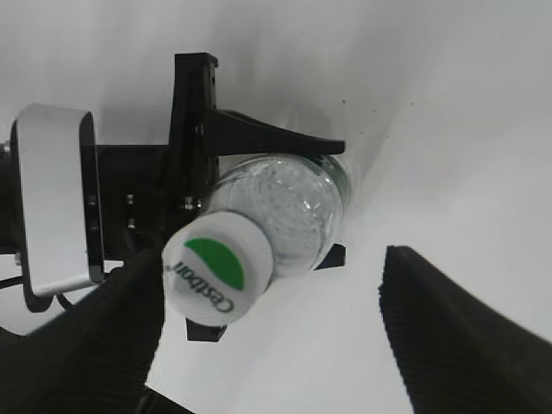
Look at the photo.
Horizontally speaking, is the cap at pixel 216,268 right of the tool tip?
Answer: no
